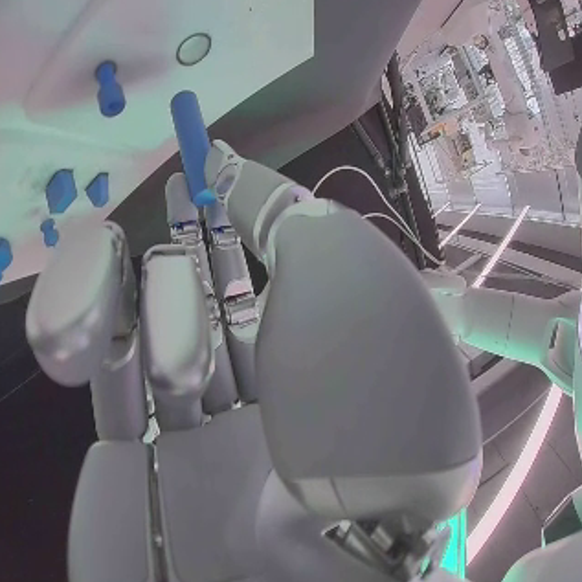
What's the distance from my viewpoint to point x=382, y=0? 15 centimetres
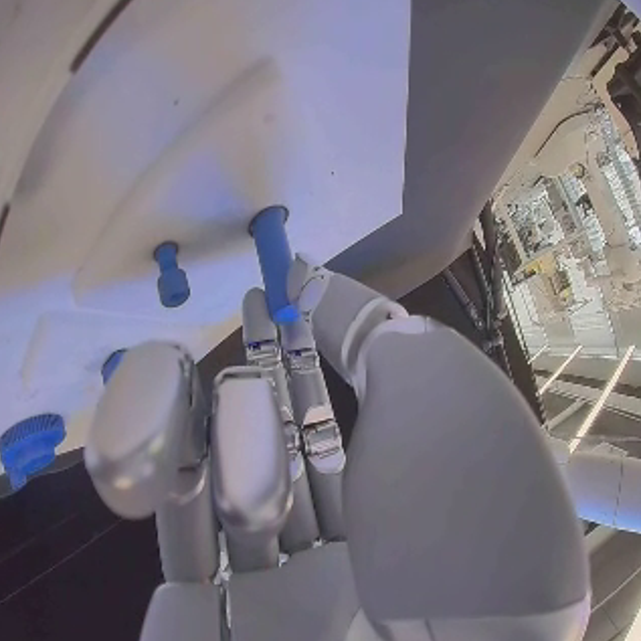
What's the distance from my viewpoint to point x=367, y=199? 18 centimetres
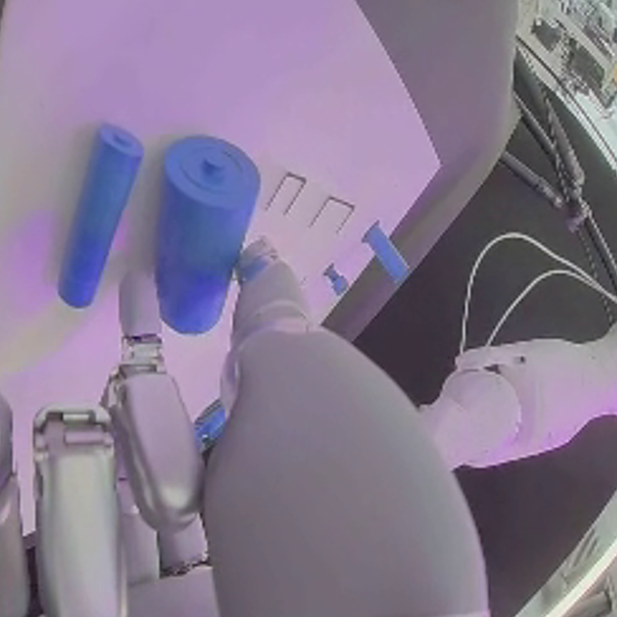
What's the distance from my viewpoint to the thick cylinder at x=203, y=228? 11 centimetres
